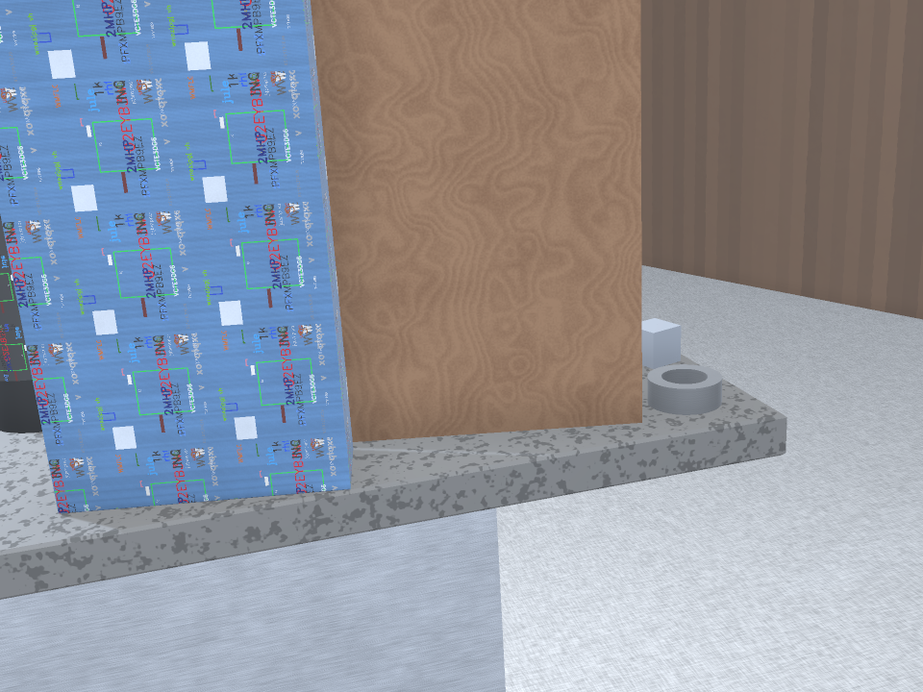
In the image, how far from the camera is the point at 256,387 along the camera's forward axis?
0.595 meters

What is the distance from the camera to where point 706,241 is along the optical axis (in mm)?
4749

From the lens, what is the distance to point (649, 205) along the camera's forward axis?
16.315 ft

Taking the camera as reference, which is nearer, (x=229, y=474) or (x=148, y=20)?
(x=148, y=20)

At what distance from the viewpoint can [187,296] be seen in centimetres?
57.6

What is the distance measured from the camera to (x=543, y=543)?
2466 mm

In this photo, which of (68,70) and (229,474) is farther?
(229,474)

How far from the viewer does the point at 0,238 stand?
0.698m

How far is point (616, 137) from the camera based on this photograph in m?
0.636

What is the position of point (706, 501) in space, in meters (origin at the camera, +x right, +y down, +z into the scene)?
(0.627, 0.398, 2.629)

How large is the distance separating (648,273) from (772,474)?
2.288 meters

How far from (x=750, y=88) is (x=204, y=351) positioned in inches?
164.32

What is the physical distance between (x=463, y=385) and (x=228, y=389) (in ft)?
0.530

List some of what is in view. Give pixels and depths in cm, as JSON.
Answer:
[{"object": "cube", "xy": [661, 343], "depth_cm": 79.4}]

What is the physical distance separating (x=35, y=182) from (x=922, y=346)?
3659mm

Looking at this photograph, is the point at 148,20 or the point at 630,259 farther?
the point at 630,259

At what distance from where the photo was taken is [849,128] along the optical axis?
405.1cm

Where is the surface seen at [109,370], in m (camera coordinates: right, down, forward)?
(-0.201, 0.014, 0.585)
